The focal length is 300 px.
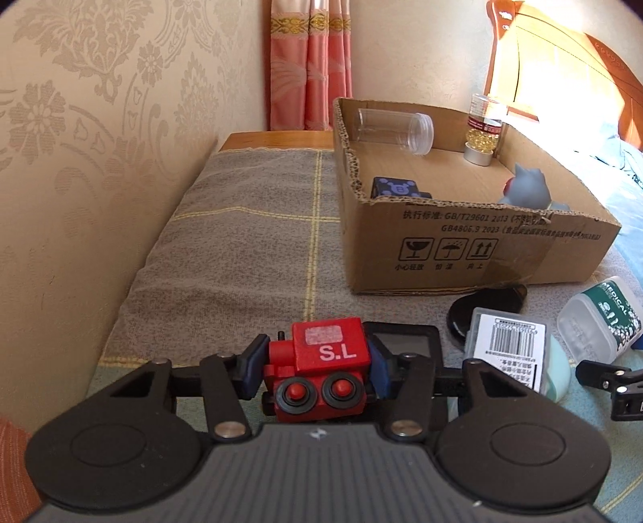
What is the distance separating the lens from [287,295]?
20.1cm

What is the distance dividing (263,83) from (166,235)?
2.114 feet

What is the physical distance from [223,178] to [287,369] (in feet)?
0.805

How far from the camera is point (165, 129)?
10.01 inches

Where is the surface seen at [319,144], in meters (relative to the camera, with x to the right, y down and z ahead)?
(0.002, -0.168, 0.378)

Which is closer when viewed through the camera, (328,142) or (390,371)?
(390,371)

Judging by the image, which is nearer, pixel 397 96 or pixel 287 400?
pixel 287 400

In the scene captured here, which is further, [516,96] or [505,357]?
[516,96]

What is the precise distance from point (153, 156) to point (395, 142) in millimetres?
275

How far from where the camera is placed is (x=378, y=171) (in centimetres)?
29.7

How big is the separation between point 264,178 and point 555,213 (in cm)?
26.6

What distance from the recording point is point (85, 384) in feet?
0.480

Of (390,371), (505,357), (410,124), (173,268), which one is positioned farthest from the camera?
(410,124)

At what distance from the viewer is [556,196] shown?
0.249 meters

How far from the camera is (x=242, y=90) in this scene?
0.513 m

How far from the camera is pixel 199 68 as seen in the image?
301mm

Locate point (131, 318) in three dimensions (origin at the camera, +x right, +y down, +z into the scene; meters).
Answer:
(-0.131, 0.034, 0.180)

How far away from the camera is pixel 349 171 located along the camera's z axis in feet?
0.561

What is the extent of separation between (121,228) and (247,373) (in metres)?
0.178

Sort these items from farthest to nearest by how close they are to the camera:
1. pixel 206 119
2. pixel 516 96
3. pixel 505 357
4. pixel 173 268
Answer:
pixel 516 96 > pixel 206 119 > pixel 173 268 > pixel 505 357

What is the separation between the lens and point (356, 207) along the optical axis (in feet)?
0.506

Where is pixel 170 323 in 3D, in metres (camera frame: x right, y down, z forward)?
(-0.099, 0.036, 0.183)

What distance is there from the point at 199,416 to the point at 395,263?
147 mm
